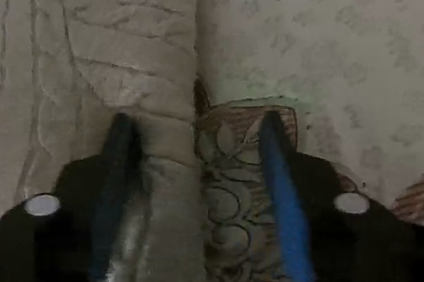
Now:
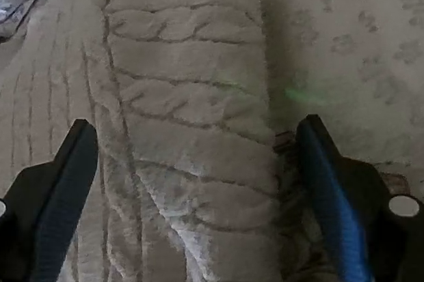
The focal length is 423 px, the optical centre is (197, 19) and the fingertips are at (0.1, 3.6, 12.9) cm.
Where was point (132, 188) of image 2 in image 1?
[71, 81]
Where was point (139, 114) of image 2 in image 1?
[82, 22]
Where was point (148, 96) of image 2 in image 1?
[93, 9]
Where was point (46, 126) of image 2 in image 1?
out of view
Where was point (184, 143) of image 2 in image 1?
[129, 47]
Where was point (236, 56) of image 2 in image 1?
out of view
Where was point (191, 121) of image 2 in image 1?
[136, 31]
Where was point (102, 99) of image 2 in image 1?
[46, 7]
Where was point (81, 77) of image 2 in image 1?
out of view
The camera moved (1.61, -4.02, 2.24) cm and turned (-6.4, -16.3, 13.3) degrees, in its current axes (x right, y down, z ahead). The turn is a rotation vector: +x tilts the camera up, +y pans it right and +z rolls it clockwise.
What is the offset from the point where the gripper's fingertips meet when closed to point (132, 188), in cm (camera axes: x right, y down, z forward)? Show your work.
In image 1: (71, 81)
Lens distortion: large, but it mostly cancels out here
Corrected for the turn = (71, 81) rotated by (6.4, 16.3, -13.3) degrees = (206, 44)
Parallax in y = 44 − 188 = -144 px
Pixels from centre = 44 − 19 = 25 px
Depth = (focal length × move down − pixels from centre × move ahead) ÷ parallax = (423 × (-4.02) − 25 × 2.24) ÷ (-144) = (-1700.46 − 56) ÷ (-144) = -1756.46 ÷ (-144) = 12.2 cm
Right of the camera ≈ -2.0 cm
Down from the camera ≈ 5.2 cm
From the fingertips = (right, down, depth) − fingertips = (-2.0, 5.2, 12.2) − (0.1, 3.6, 12.9) = (-2.1, 1.6, -0.7) cm
Would closing now pinch that exact spot? maybe
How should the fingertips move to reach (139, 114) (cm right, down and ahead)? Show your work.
In image 1: (82, 22)
Lens distortion: small
Corrected for the turn = (82, 22) rotated by (6.4, 16.3, -13.3) degrees = (202, -13)
Parallax in y = -13 − 114 = -127 px
Pixels from centre = -13 − 19 = -32 px
Depth = (focal length × move down − pixels from centre × move ahead) ÷ parallax = (423 × (-4.02) − (-32) × 2.24) ÷ (-127) = (-1700.46 − (-71.68)) ÷ (-127) = -1628.78 ÷ (-127) = 12.8 cm
Right of the camera = (x − centre x) × depth ÷ focal length = (139 − 197) × 12.8 ÷ 423 = -1.8 cm
Down from the camera = (y − centre y) × depth ÷ focal length = (114 − 19) × 12.8 ÷ 423 = 2.9 cm
From the fingertips = (right, down, depth) − fingertips = (-1.8, 2.9, 12.8) − (0.1, 3.6, 12.9) = (-1.9, -0.7, -0.1) cm
Would closing now pinch that exact spot? yes
